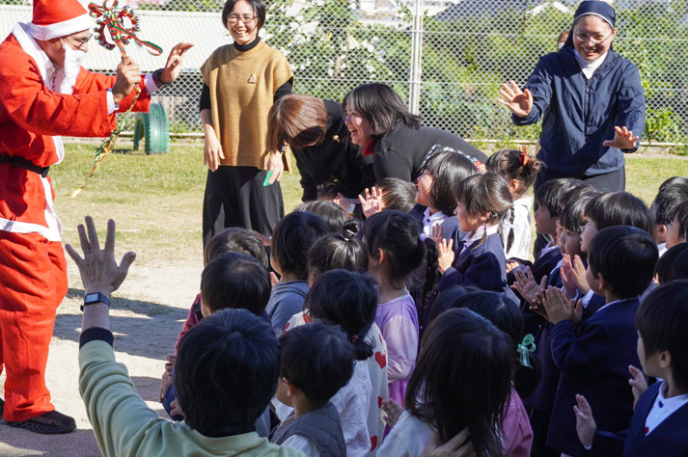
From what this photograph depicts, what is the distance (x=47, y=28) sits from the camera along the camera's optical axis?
466 cm

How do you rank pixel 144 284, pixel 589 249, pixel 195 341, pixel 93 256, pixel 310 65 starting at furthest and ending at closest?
pixel 310 65
pixel 144 284
pixel 589 249
pixel 93 256
pixel 195 341

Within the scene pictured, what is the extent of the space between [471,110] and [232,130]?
408 inches

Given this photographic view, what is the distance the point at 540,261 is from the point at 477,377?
2.26 m

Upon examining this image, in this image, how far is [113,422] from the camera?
210 cm

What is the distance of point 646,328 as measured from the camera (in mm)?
2611

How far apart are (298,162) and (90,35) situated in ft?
5.10

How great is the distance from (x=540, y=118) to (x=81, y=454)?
3.20 m

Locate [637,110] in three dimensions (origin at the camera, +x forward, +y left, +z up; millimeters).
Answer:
(5382, -1670, 673)

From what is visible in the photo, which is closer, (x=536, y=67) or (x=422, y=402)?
(x=422, y=402)

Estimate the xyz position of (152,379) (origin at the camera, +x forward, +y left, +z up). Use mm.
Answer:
(5532, 1111, -879)

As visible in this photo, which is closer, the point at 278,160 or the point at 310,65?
the point at 278,160

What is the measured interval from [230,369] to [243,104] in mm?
4381

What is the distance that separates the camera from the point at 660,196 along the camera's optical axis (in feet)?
15.1

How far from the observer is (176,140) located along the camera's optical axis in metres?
16.0

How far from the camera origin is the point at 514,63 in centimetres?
1622

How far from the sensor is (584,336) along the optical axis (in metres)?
3.19

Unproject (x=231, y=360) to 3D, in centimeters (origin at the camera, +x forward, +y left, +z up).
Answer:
(199, 24, -28)

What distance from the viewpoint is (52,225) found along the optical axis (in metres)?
4.79

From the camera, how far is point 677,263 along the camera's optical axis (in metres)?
3.30

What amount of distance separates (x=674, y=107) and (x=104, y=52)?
1072cm

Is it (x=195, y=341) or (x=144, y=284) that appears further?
(x=144, y=284)

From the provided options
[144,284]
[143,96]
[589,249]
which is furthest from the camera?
[144,284]
